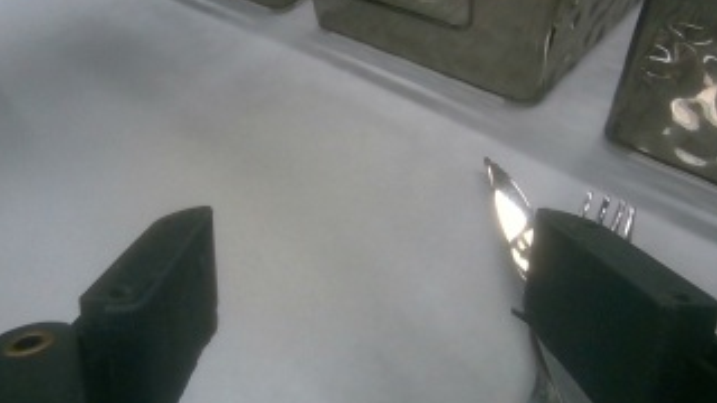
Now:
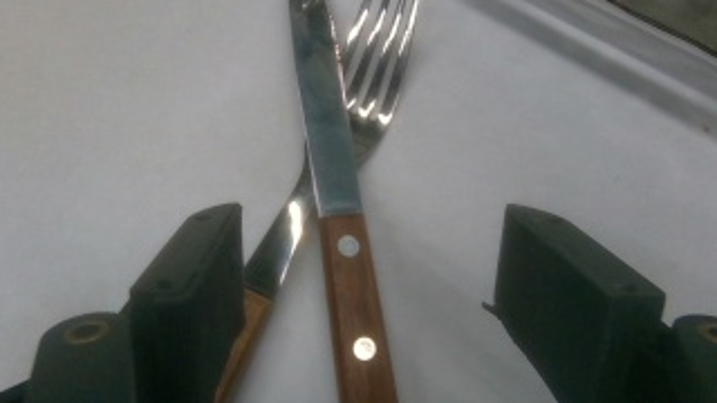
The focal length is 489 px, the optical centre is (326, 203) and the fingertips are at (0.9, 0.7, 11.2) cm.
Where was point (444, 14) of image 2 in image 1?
[650, 229]
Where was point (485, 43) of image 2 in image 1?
[701, 259]
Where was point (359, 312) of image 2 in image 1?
out of view
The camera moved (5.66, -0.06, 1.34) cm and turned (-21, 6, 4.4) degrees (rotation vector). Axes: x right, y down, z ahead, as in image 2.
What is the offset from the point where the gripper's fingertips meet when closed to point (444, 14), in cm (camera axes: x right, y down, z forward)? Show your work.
Match in image 1: (650, 229)
Lens distortion: small
Corrected for the turn = (650, 229) rotated by (21, -6, -4.4) degrees = (590, 25)
Parallax in x = 590 - 444 = 146 px
Pixels from centre = 590 - 326 = 264 px
Depth = (focal length * move right - pixels from centre * move ahead) / parallax = (489 * 5.66 - 264 * 1.34) / 146 = (2767.74 - 353.76) / 146 = 2413.98 / 146 = 16.5 cm
Right of the camera = (x - centre x) * depth / focal length = (444 - 326) * 16.5 / 489 = 4.0 cm
Down from the camera = (y - centre y) * depth / focal length = (14 - 203) * 16.5 / 489 = -6.4 cm
Offset = (right, down, depth) - fingertips = (4.0, -6.4, 16.5) - (0.9, 0.7, 11.2) = (3.1, -7.1, 5.3) cm
Between the fingers? no
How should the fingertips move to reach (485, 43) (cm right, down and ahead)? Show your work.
Match in image 1: (701, 259)
Lens distortion: small
Corrected for the turn = (701, 259) rotated by (21, -6, -4.4) degrees = (633, 53)
Parallax in x = 633 - 485 = 148 px
Pixels from centre = 633 - 326 = 307 px
Depth = (focal length * move right - pixels from centre * move ahead) / parallax = (489 * 5.66 - 307 * 1.34) / 148 = (2767.74 - 411.38) / 148 = 2356.36 / 148 = 15.9 cm
Right of the camera = (x - centre x) * depth / focal length = (485 - 326) * 15.9 / 489 = 5.2 cm
Down from the camera = (y - centre y) * depth / focal length = (43 - 203) * 15.9 / 489 = -5.2 cm
Offset = (right, down, depth) - fingertips = (5.2, -5.2, 15.9) - (0.9, 0.7, 11.2) = (4.3, -5.9, 4.7) cm
Between the fingers? no
